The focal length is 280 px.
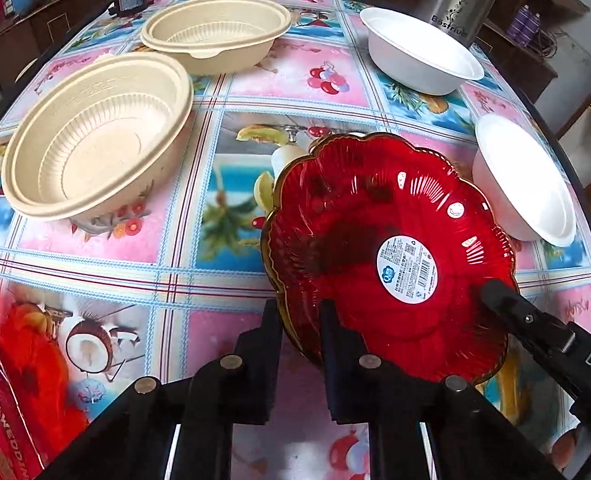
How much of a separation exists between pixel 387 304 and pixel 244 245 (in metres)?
0.087

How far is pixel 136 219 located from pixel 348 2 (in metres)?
0.515

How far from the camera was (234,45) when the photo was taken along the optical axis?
0.178 metres

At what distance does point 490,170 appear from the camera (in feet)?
0.509

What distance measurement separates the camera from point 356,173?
167 millimetres

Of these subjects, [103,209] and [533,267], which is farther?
[533,267]

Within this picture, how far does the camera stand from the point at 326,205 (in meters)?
0.160

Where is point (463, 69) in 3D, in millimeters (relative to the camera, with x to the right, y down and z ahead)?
(196, -198, 244)

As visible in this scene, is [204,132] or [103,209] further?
[204,132]

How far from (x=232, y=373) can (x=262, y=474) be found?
8.3cm

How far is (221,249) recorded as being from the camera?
15.3cm

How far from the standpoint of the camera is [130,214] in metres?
0.154

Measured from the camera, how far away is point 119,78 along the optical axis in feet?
0.538

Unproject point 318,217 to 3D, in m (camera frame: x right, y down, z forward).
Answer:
(0.013, -0.013, 0.157)

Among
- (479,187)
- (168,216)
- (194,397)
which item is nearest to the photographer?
(194,397)

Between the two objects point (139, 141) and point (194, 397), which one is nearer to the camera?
point (194, 397)

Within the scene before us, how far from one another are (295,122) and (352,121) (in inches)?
1.87

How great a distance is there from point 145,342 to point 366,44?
1.271 feet

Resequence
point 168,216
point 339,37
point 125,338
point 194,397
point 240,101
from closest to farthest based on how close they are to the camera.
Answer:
1. point 194,397
2. point 125,338
3. point 168,216
4. point 240,101
5. point 339,37

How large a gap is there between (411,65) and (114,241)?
28.2 cm

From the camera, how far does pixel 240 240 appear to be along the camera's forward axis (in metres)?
0.157

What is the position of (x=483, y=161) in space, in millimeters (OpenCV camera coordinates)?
(134, -55, 165)

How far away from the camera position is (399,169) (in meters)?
0.173
